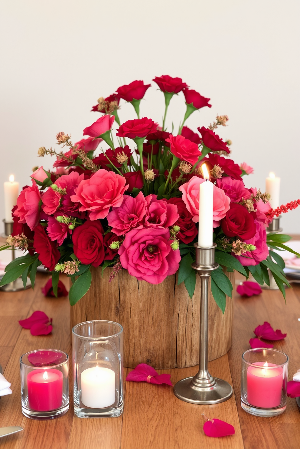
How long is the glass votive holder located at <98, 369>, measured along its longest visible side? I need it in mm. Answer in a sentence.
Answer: At its longest, the glass votive holder located at <98, 369> measures roughly 149 mm.
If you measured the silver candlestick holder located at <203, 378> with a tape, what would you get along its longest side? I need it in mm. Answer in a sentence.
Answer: The maximum extent of the silver candlestick holder located at <203, 378> is roughly 255 mm.
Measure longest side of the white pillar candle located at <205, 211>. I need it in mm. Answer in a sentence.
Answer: The length of the white pillar candle located at <205, 211> is about 129 mm.
